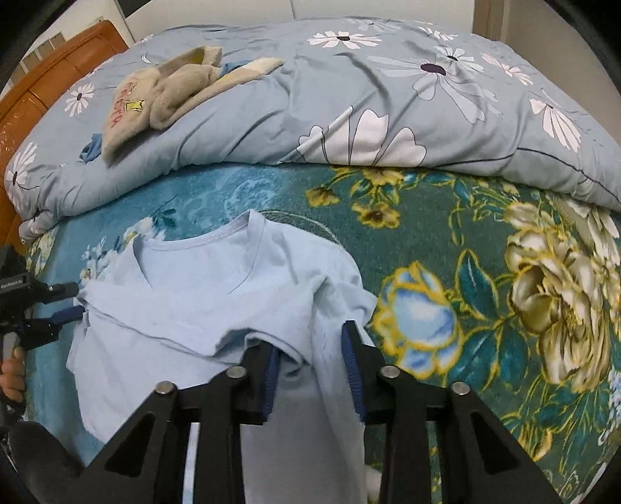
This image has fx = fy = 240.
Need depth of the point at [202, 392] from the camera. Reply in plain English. Along the camera's viewing axis, the point at [202, 392] is 0.072 m out.
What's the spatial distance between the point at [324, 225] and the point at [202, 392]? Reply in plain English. The vector from the point at [324, 225] to the point at [202, 392] has a length of 0.166 m.
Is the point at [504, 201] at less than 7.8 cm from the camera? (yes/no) No.
